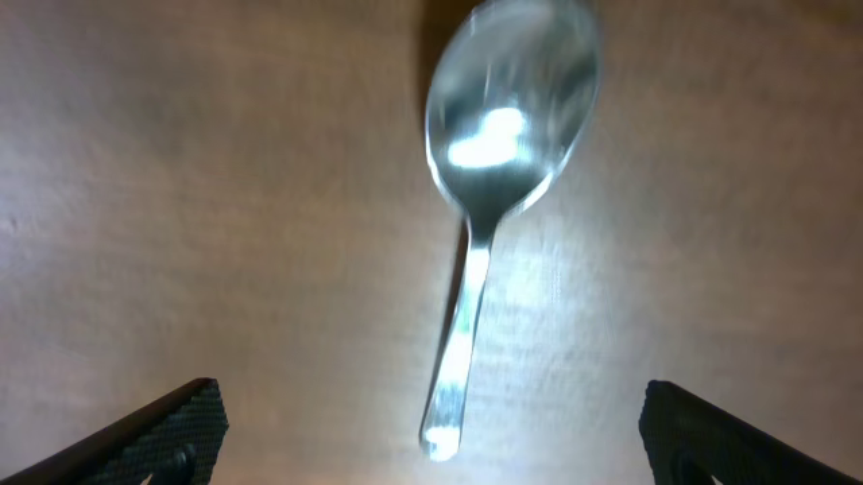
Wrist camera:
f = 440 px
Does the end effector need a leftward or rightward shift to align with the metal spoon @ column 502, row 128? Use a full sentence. For alignment with the metal spoon @ column 502, row 128, the direction of travel is right.
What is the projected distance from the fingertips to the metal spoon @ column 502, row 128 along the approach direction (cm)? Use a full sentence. The forward distance from the fingertips along the approach axis to the metal spoon @ column 502, row 128 is 5cm.
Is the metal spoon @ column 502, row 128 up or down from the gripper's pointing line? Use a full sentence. In the gripper frame, the vertical direction toward the metal spoon @ column 502, row 128 is up.
